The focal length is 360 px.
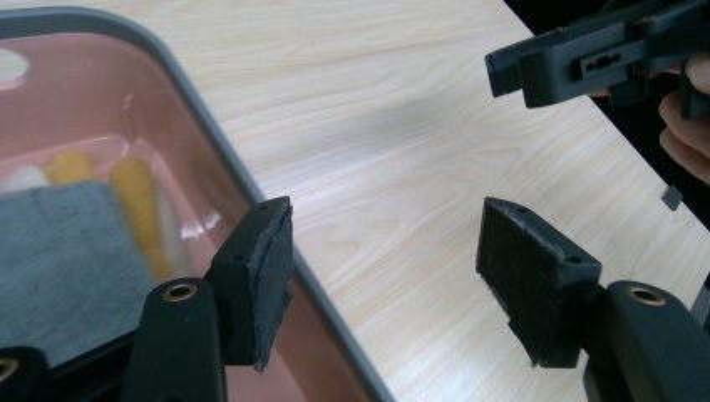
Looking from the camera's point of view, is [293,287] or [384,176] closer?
[293,287]

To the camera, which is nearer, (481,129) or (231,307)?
(231,307)

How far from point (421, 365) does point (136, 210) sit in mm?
204

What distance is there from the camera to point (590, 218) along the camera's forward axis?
38.9 cm

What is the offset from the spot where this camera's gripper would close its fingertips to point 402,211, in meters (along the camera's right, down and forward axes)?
(0.030, 0.001, 0.188)

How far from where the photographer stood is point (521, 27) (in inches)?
21.03

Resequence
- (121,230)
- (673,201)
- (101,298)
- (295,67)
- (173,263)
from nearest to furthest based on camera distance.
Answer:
1. (101,298)
2. (121,230)
3. (173,263)
4. (295,67)
5. (673,201)

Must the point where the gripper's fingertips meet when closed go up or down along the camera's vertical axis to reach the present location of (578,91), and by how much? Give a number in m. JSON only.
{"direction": "up", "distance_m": 0.054}

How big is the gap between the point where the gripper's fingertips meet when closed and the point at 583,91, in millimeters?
110

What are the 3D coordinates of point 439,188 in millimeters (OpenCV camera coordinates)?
(76, -12, 329)

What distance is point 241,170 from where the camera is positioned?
16.4 cm

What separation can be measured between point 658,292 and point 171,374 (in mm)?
80

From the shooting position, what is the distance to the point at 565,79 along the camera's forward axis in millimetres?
150

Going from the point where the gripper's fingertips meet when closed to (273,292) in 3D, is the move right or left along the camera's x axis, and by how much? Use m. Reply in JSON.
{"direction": "left", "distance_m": 0.028}

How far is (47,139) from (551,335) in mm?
268

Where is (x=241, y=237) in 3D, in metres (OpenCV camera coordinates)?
(-0.024, 0.008, 0.078)

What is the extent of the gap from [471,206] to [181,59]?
27.6cm

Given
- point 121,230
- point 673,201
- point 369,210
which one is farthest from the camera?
point 673,201

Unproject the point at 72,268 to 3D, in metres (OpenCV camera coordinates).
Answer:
(-0.115, 0.027, 0.146)

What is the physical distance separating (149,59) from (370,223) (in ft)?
0.586

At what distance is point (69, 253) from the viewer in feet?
0.496

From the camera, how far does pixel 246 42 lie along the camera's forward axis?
0.323 meters

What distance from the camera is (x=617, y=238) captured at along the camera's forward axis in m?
0.391

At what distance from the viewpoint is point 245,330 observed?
0.072 m

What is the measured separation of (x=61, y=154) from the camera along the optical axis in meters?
0.194

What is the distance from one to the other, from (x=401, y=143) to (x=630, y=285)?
27.9 cm

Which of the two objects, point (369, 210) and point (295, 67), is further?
point (295, 67)
